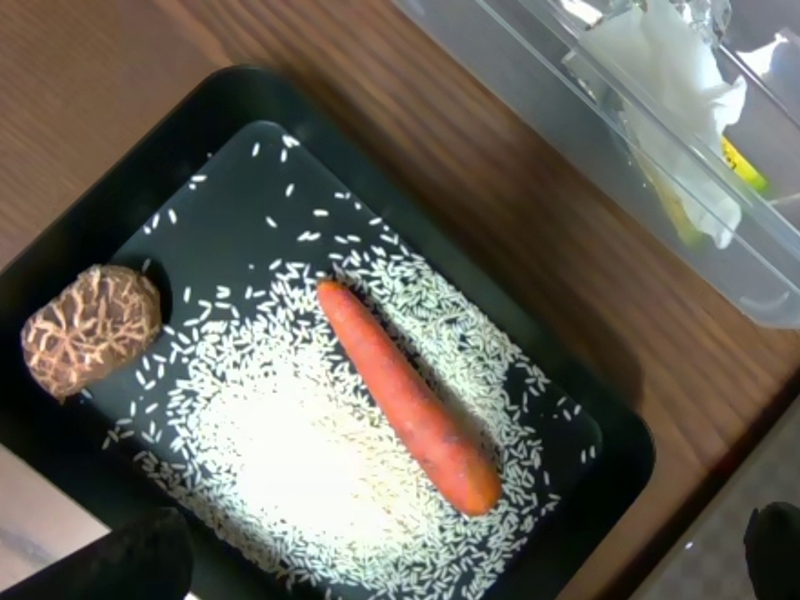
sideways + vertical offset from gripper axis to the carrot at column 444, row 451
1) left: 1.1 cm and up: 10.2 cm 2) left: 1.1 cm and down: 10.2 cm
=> 2) left: 1.1 cm and down: 10.2 cm
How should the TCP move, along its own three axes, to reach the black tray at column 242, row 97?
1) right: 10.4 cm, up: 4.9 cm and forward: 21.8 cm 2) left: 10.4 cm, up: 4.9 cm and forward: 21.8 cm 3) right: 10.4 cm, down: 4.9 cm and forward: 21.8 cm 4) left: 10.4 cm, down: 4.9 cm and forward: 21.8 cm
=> 2) left: 10.4 cm, up: 4.9 cm and forward: 21.8 cm
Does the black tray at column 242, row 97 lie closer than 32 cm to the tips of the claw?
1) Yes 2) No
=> 1) Yes
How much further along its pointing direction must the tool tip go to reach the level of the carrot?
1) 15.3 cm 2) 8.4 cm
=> 1) 15.3 cm
